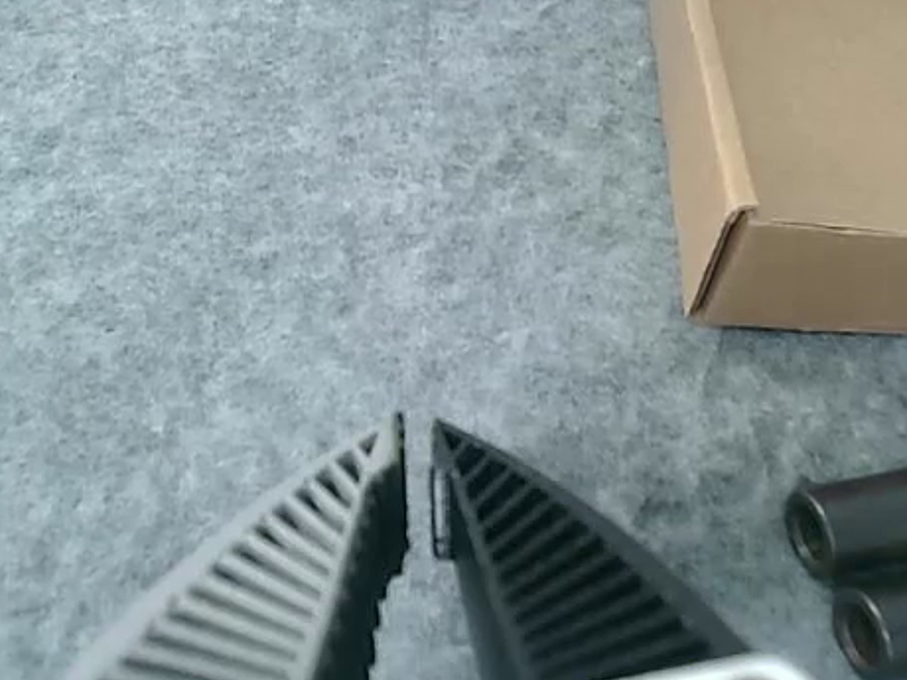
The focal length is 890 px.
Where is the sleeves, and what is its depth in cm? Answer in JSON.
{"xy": [886, 519], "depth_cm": 17.3}
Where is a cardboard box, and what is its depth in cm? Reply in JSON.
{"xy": [902, 282], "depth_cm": 19.8}
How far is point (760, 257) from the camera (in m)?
0.190
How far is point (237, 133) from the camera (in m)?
0.255
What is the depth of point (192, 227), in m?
0.236
